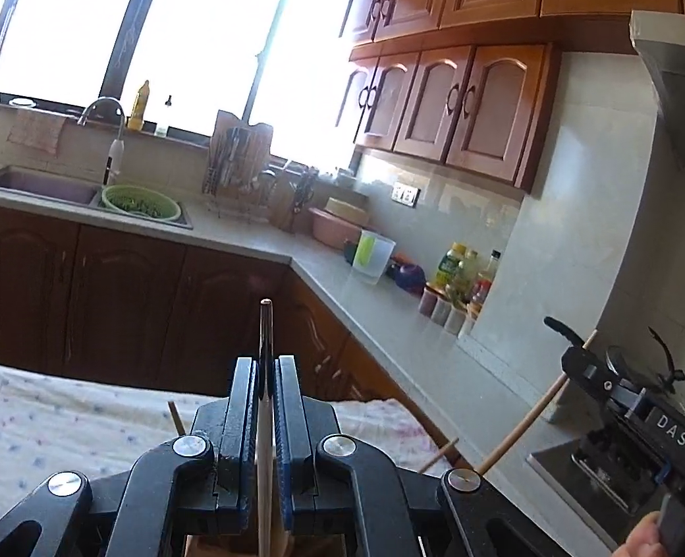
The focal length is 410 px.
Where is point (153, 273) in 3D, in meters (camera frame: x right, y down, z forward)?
(-0.600, -0.013, 1.199)

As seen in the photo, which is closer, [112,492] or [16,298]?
[112,492]

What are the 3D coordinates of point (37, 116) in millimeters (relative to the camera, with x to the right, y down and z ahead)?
(-1212, -673, 1218)

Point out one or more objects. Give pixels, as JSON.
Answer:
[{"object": "metal-handled utensil", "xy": [265, 459]}]

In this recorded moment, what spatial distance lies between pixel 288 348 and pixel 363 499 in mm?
1244

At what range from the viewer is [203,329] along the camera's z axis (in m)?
1.347

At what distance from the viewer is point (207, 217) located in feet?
4.915

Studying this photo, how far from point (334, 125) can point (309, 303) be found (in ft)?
3.331

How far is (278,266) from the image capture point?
138.1cm

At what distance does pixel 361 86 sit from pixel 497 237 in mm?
927

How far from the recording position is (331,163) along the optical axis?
2081 mm

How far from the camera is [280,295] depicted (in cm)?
140.6

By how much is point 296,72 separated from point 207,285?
123.0cm

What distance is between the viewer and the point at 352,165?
7.098ft

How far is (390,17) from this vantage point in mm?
1349

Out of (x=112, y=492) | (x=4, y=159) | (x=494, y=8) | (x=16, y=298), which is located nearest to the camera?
(x=112, y=492)

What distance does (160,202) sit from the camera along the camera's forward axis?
1371 millimetres

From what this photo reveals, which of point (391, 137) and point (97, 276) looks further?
point (391, 137)
